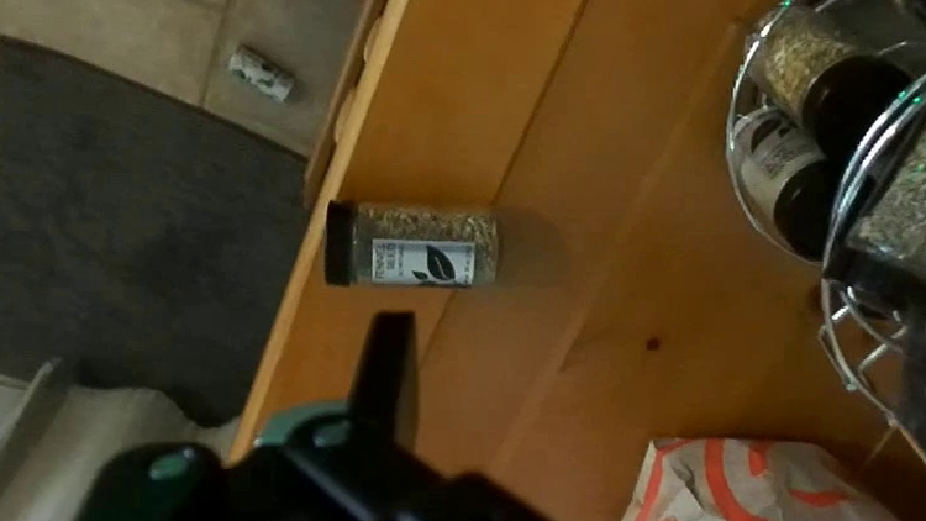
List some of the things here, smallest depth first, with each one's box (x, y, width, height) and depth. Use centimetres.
glass spice jar: [751, 5, 161, 159], 37.4 cm
glass spice jar: [732, 107, 106, 155], 39.5 cm
glass spice jar: [325, 201, 174, 87], 45.6 cm
small white can: [227, 46, 69, 58], 135.7 cm

